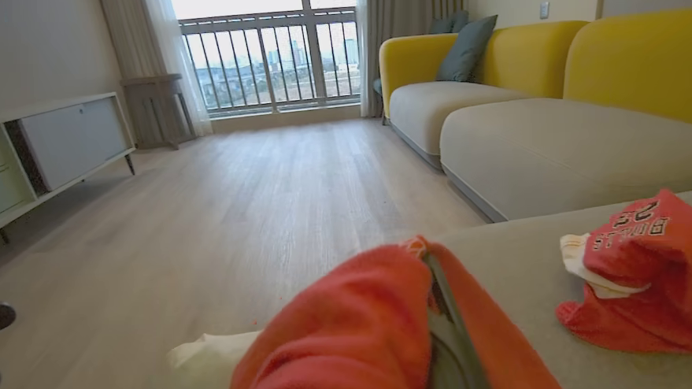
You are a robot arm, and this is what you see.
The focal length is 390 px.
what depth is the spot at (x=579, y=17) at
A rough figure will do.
about 192 centimetres
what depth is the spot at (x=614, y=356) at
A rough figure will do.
about 28 centimetres
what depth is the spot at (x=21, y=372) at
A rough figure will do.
about 102 centimetres
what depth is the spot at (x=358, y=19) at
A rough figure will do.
about 352 centimetres
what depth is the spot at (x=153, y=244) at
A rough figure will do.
about 162 centimetres
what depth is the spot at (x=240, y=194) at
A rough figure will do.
about 205 centimetres
